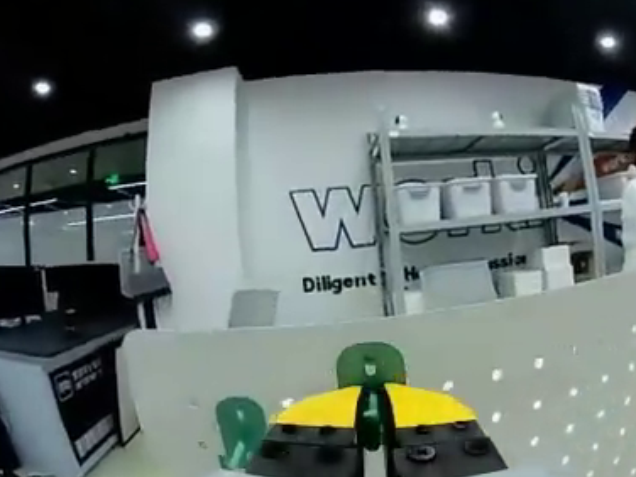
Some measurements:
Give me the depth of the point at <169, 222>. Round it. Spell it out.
two hundred thirty-seven centimetres
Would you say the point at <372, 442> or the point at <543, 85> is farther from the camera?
the point at <543, 85>
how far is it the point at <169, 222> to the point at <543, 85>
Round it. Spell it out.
three hundred thirty-nine centimetres
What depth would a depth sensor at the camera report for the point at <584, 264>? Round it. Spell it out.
two hundred thirty-nine centimetres
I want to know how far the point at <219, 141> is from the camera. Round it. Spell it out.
two hundred thirty-nine centimetres
